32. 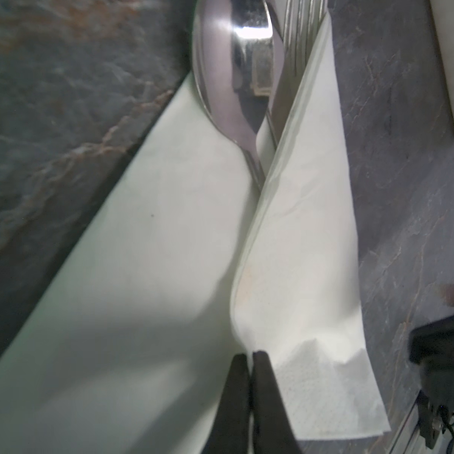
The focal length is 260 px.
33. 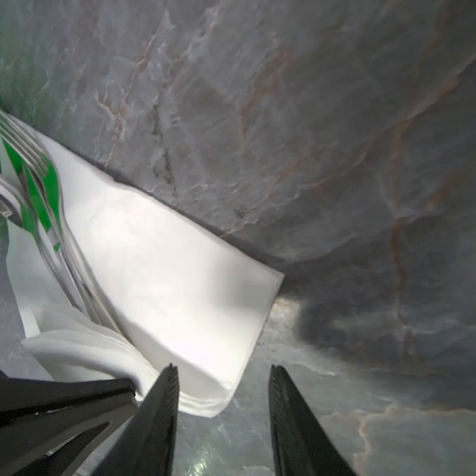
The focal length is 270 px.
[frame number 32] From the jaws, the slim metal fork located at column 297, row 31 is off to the right as seen in the photo.
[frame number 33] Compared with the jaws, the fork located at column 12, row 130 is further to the left in the image.
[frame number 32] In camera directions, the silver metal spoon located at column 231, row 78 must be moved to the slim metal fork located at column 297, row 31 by 0.027 metres right, 0.030 metres up and 0.021 metres forward.
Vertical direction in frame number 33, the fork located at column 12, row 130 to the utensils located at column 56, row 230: down.
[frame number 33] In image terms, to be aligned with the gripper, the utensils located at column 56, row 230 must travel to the right.
